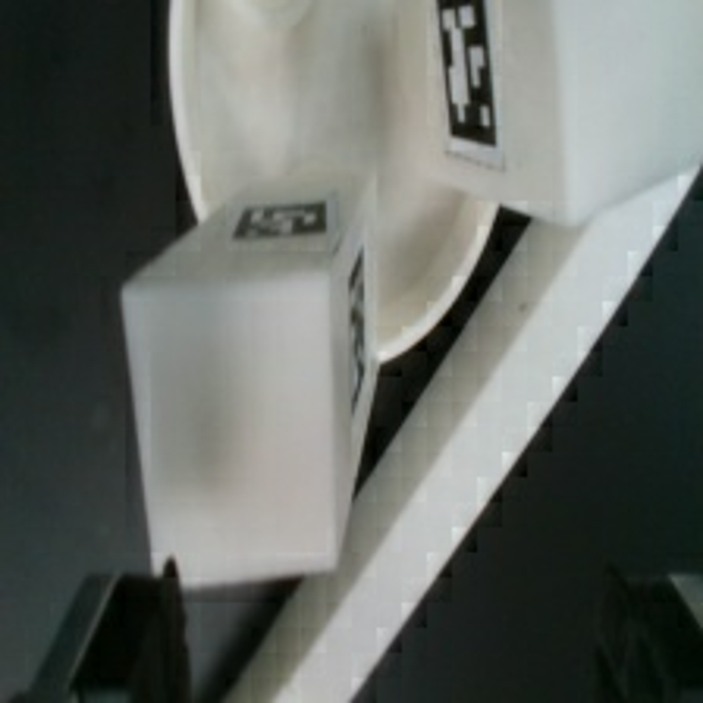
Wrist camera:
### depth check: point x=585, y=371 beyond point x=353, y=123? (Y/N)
Y.

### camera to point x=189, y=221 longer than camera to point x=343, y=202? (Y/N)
Y.

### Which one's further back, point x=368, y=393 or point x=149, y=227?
Point x=149, y=227.

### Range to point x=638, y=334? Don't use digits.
Twenty centimetres.

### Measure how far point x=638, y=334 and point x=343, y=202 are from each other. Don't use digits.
Fourteen centimetres.

